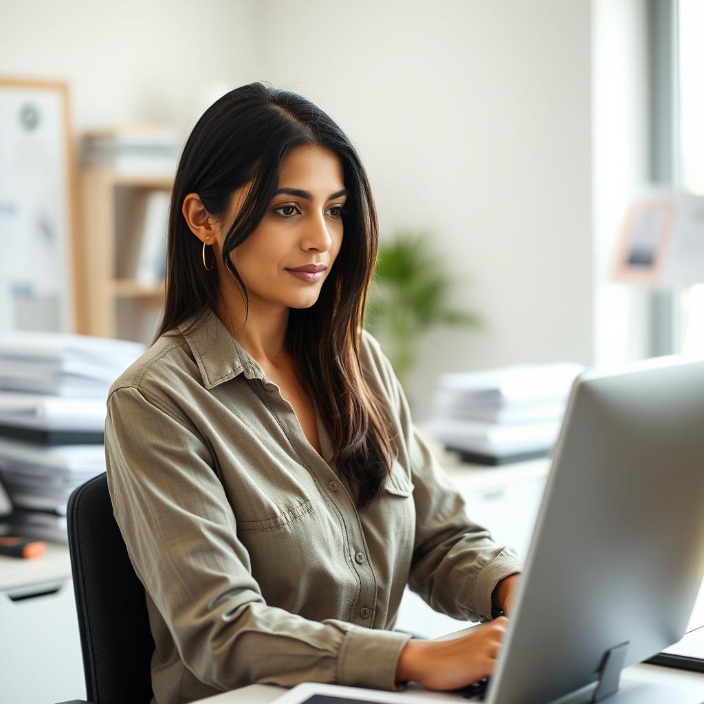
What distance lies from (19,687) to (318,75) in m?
2.94

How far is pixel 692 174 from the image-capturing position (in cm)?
312

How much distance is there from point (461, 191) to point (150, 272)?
1265mm

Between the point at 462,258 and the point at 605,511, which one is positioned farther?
the point at 462,258

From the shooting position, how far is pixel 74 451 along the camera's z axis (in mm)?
1901

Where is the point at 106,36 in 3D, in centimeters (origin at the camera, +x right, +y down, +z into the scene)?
(-97, -124, 385)

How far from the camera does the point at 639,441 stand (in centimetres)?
86

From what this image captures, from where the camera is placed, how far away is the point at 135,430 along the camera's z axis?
1.21 metres

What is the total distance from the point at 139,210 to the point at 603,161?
1852 mm

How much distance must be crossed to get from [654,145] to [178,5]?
204 cm

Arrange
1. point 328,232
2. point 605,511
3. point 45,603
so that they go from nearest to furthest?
point 605,511 < point 328,232 < point 45,603

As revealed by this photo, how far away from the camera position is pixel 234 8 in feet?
13.8

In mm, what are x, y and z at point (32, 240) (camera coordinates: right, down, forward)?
(-1206, -419, 3697)

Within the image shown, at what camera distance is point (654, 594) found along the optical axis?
994mm

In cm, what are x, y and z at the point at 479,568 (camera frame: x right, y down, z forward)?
(19, 32, 144)

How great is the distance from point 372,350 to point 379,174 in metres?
2.31

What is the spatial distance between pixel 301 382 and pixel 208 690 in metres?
0.49

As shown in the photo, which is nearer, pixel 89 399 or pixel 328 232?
pixel 328 232

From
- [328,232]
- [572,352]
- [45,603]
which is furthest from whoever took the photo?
[572,352]

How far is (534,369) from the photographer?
8.32 feet

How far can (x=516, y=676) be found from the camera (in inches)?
33.2

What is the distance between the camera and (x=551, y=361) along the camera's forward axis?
3.30 metres

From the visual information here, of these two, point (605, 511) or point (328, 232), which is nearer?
point (605, 511)
